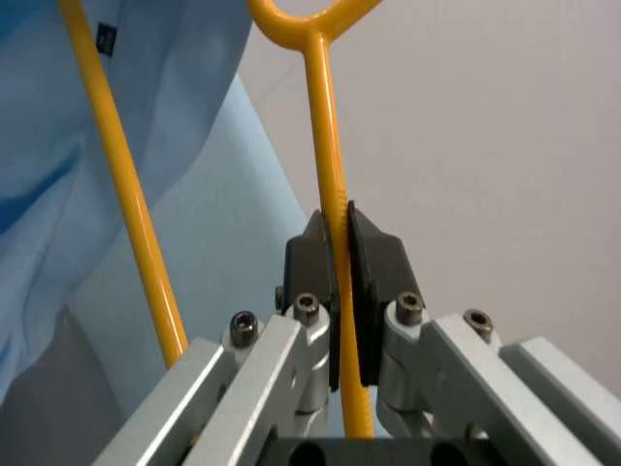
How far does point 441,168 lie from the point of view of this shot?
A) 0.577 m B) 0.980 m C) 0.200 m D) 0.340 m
A) 0.577 m
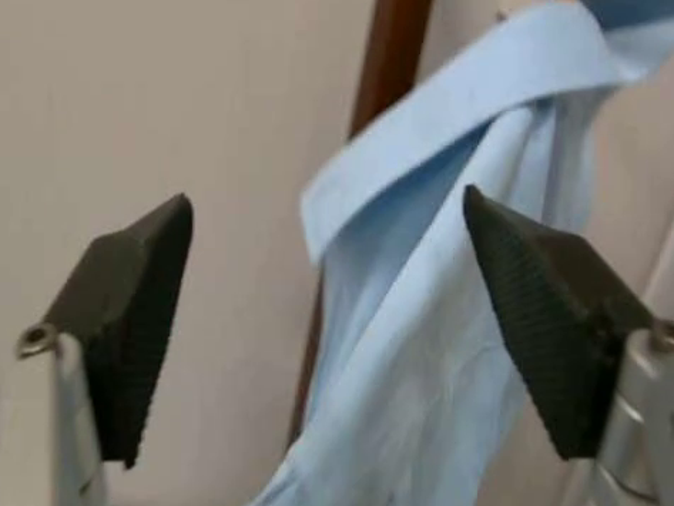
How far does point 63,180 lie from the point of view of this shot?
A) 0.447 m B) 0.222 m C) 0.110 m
A) 0.447 m
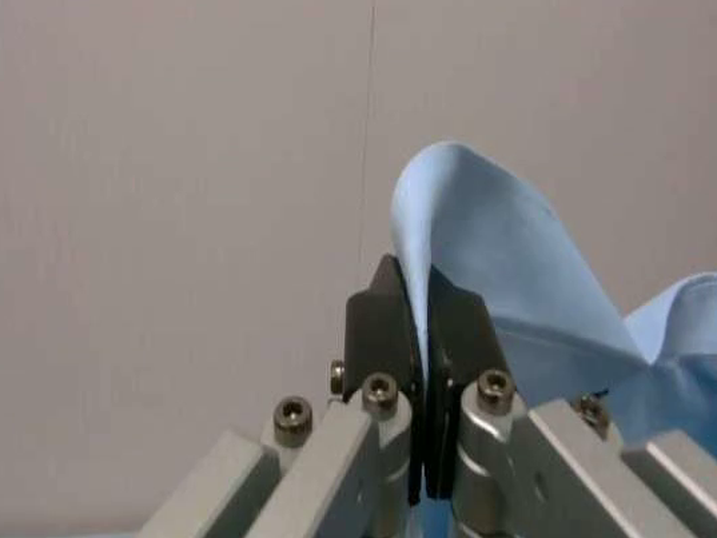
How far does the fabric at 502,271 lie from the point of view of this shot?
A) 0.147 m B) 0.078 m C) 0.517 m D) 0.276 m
A) 0.147 m
